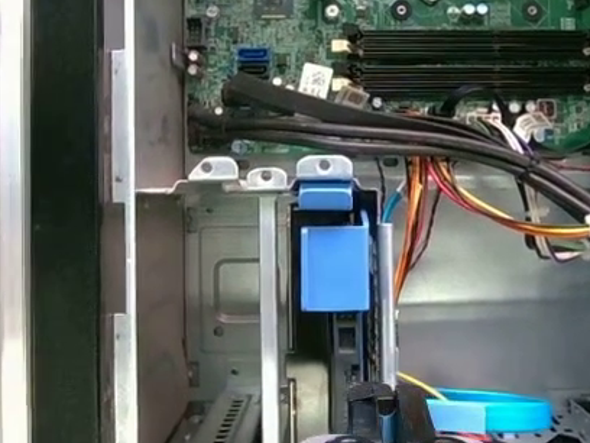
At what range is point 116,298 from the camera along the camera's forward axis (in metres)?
0.172

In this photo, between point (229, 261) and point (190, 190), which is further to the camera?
point (229, 261)

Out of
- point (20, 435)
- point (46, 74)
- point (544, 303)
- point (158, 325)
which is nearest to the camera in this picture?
point (46, 74)

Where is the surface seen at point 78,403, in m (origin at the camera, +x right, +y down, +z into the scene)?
(-0.059, 0.050, 0.167)

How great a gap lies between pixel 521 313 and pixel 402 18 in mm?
184

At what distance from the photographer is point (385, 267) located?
0.188 metres

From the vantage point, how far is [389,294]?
0.619 ft

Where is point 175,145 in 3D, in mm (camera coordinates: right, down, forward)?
(-61, -40, 302)

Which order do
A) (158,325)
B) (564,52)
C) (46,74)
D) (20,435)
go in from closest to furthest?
(46,74) < (158,325) < (564,52) < (20,435)

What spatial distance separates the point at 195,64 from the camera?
313mm

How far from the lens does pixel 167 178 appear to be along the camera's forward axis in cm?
28.5

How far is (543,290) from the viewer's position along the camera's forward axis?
0.329 metres

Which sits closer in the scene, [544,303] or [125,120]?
[125,120]

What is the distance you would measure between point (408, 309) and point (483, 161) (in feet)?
0.372

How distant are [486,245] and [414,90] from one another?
0.333 feet

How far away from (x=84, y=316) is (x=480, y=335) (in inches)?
9.38

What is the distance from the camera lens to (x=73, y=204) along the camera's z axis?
0.539 ft

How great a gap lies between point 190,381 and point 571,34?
28.8cm

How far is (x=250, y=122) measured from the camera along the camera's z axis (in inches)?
10.21

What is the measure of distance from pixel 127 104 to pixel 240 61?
0.502 ft

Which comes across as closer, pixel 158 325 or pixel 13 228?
pixel 158 325

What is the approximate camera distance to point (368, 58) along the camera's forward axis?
30.6 cm

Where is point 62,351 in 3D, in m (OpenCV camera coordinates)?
(-0.063, 0.035, 0.166)
